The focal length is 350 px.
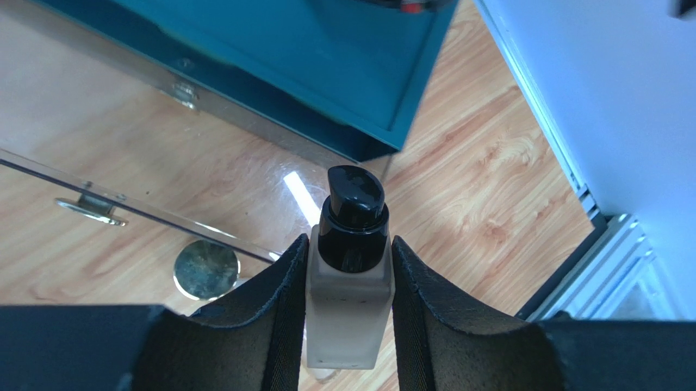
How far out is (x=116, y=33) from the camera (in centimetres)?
25.7

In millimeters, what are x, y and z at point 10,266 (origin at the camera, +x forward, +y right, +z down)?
(298, -291, 57)

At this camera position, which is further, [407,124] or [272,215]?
[272,215]

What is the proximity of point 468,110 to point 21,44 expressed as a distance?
1.548 feet

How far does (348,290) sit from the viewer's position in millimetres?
122

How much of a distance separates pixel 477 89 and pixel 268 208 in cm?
31.9

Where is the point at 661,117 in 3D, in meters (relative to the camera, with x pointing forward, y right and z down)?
(0.454, 0.401, -0.106)

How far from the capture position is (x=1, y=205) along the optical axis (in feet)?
0.97

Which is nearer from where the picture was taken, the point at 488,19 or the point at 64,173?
the point at 64,173

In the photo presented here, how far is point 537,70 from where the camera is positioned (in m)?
0.53

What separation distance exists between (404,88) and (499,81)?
30.1cm

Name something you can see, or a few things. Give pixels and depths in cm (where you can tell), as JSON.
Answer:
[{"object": "clear drawer", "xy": [147, 209]}, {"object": "beige bottle", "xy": [347, 318], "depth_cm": 13.3}]

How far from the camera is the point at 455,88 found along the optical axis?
1.520 feet

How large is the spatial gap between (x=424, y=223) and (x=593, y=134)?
0.32 m

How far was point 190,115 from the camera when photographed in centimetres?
35.0

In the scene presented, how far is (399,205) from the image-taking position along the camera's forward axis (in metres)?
0.43

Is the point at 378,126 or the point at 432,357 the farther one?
the point at 378,126

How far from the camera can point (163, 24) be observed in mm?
201
